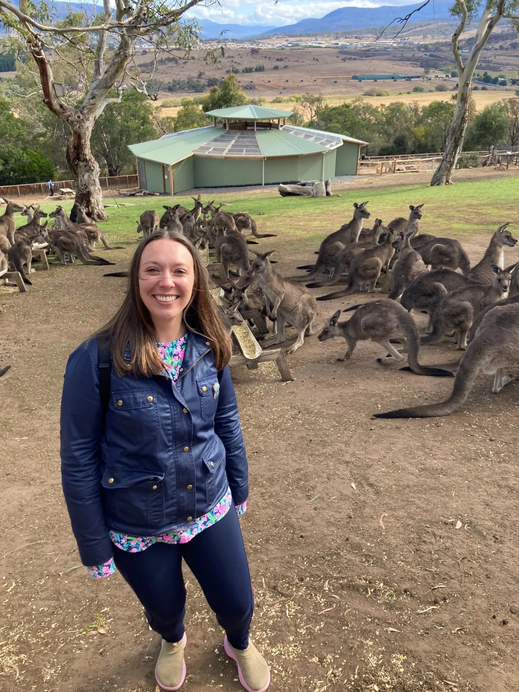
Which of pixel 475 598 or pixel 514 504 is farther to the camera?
pixel 514 504

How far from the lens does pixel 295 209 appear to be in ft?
69.5

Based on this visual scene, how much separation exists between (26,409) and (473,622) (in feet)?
17.4

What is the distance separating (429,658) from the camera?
2.83m

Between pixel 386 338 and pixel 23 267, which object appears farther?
pixel 23 267

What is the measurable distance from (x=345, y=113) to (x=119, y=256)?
148ft

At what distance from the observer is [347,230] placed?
39.7ft

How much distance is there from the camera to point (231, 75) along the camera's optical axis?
154ft

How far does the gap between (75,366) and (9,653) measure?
2.04 meters

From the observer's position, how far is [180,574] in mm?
2385

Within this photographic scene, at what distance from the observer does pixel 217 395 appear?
2387mm

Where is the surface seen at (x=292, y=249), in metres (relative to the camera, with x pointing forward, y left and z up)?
(14.00, -0.89, 2.59)

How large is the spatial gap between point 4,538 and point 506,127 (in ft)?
155

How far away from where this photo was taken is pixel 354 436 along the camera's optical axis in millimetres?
5207

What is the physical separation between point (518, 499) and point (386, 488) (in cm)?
99

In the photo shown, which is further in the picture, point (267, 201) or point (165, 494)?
point (267, 201)

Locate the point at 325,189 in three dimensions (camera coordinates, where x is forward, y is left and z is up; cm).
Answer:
(2566, -321, 764)

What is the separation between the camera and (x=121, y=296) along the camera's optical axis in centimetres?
1090

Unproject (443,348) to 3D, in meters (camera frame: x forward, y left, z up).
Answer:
(7.35, -2.59, -0.04)

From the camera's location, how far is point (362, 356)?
293 inches

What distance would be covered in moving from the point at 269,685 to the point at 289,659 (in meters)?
0.19

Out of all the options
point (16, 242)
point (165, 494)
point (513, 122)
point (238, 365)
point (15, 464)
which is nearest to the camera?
point (165, 494)

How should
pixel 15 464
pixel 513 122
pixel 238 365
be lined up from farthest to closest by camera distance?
pixel 513 122 > pixel 238 365 > pixel 15 464
